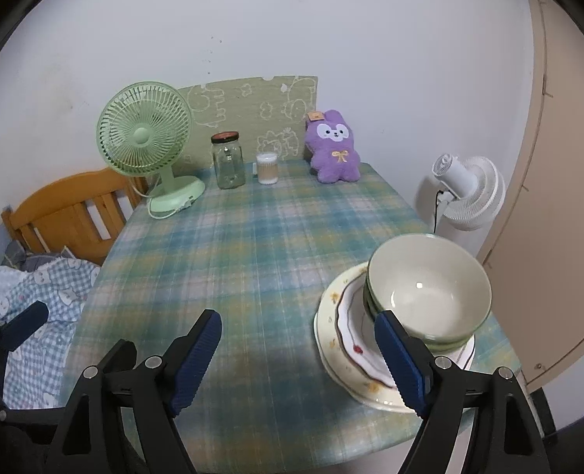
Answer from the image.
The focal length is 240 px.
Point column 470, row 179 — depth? 61.5 centimetres
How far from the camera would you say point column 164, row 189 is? 56.6 centimetres
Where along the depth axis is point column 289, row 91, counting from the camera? 59.1 centimetres
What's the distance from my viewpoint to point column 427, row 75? 56.8 centimetres
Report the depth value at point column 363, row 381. 19.5 centimetres
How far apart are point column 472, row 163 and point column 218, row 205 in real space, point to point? 85.1 centimetres
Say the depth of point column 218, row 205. 54.3 centimetres
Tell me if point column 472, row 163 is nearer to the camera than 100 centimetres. yes
